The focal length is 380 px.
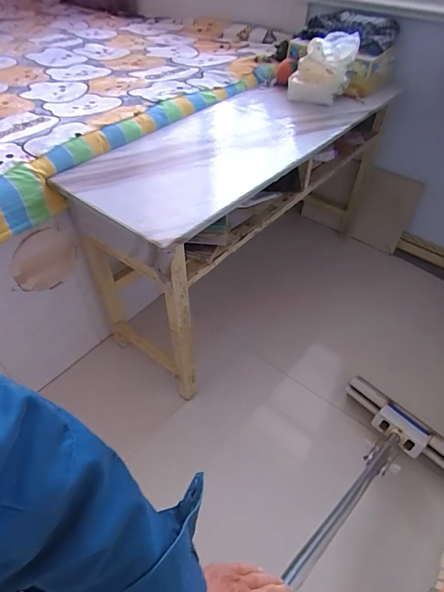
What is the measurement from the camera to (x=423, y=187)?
150.7 cm

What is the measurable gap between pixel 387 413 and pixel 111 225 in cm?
88.5

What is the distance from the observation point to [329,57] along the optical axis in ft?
3.952

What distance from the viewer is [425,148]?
4.597 ft

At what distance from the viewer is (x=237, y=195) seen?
2.795ft

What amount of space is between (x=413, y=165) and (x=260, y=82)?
657 mm

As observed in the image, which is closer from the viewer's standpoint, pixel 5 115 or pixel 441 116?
pixel 5 115

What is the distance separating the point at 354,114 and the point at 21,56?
3.985 ft

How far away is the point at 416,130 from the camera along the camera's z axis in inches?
54.75

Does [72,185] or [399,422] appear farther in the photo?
[399,422]

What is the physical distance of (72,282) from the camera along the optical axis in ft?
3.751

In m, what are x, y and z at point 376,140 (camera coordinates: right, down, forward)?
(0.599, -0.603, 1.484)

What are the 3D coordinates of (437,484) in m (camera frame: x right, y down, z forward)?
(0.566, 0.497, 1.009)

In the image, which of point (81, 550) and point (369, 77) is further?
point (369, 77)

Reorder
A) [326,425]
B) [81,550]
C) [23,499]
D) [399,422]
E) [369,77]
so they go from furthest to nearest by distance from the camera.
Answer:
[326,425] > [369,77] > [399,422] > [81,550] > [23,499]

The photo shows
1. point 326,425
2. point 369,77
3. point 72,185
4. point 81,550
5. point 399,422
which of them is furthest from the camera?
point 326,425

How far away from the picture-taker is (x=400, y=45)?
130.6 cm

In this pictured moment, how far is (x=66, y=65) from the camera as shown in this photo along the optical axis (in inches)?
54.78

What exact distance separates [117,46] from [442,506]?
1889mm

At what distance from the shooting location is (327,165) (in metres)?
1.298

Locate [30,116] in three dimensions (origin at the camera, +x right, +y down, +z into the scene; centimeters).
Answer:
(-52.7, -49.3, 105.6)

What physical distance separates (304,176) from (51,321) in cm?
86.0

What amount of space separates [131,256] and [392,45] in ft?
3.804
